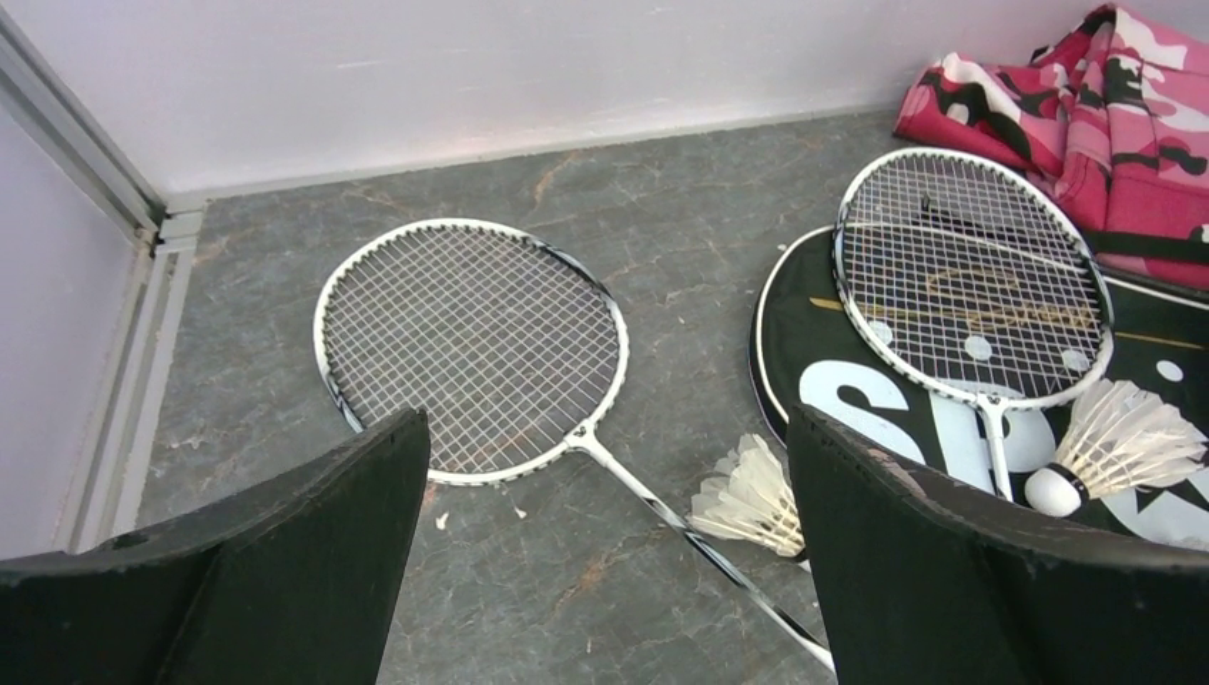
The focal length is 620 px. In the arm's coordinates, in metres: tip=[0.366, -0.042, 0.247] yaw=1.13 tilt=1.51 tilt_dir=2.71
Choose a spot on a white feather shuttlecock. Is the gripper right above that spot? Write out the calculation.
White feather shuttlecock: at (744, 510)
Going straight down, the gripper lands at: (620, 625)
Offset right in the image ≈ 0.068 m
Offset up in the image ≈ 0.048 m
Image right, in the arm's axes = (cos(yaw), sin(yaw)) = (cos(1.13), sin(1.13)) = (0.427, 0.904)
Image up, in the arm's axes = (-sin(yaw), cos(yaw)) = (-0.904, 0.427)
Move = offset right * image right + offset up * image up = 0.068 * (0.427, 0.904) + 0.048 * (-0.904, 0.427) = (-0.014, 0.082) m
Target = tip + move = (0.366, -0.042) + (-0.014, 0.082) = (0.352, 0.040) m
Distance to move = sqrt((-0.014)^2 + 0.082^2) = 0.083 m
Lined up (within 0.02 m)? 0.083 >= 0.02, so no
